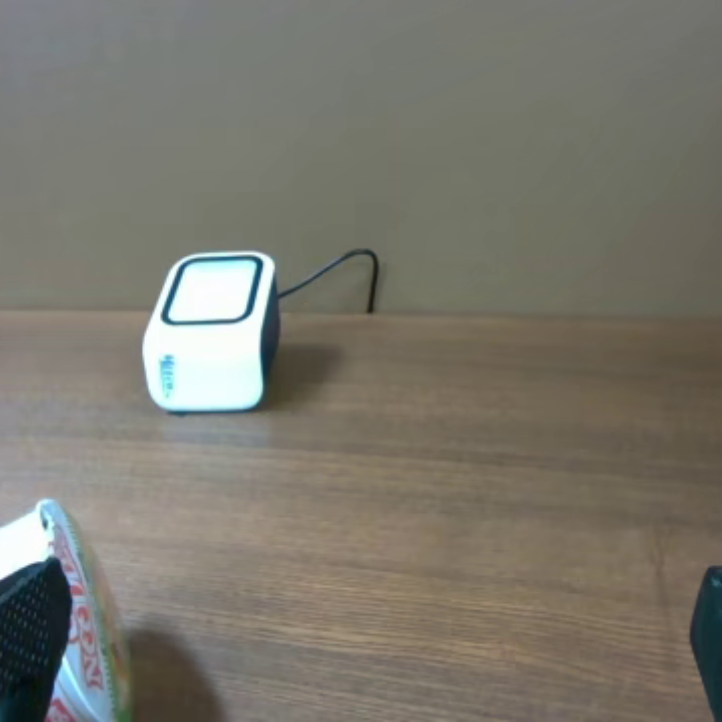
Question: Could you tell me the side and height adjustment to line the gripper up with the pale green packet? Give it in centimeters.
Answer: left: 10.3 cm and down: 13.0 cm

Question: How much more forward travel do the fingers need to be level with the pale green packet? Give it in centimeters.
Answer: 8.6 cm

